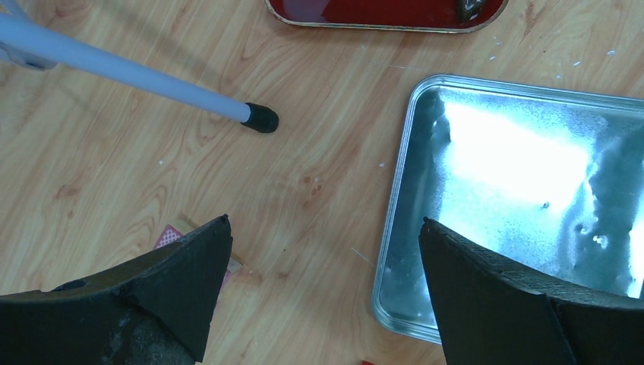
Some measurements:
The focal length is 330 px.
[request] If x were measured rightward from the left edge, which of the red tray @ [421, 15] and the image centre would have the higher x, the centre or the object?
[reply] The object.
[request] One statement says the silver tray @ [519, 169] is right of the image centre; another says it is left. Which should be accepted, the second or the first?
[reply] The first.
